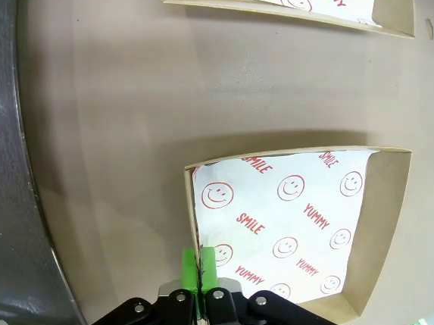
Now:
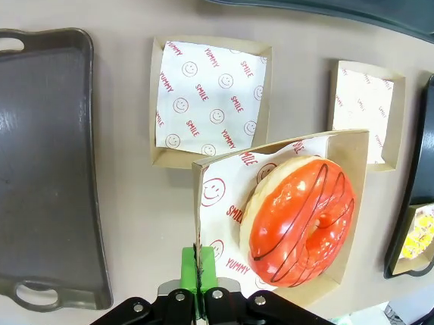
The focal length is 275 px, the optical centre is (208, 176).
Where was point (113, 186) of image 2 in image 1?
[70, 101]
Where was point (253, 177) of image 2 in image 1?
moved
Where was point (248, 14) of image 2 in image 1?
out of view
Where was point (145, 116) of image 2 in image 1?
out of view
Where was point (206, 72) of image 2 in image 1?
out of view
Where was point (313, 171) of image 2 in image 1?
moved
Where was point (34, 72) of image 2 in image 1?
out of view
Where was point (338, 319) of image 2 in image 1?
[405, 312]
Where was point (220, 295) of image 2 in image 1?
on the gripper
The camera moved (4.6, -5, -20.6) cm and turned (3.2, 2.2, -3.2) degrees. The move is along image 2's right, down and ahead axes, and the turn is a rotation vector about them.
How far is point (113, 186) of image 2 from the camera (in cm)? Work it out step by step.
In image 1: (70, 101)
Lens distortion: too large to triangulate
Depth: about 33.4 cm
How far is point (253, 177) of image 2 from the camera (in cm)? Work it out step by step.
In image 1: it moved, so can't triangulate
Depth: about 15.9 cm
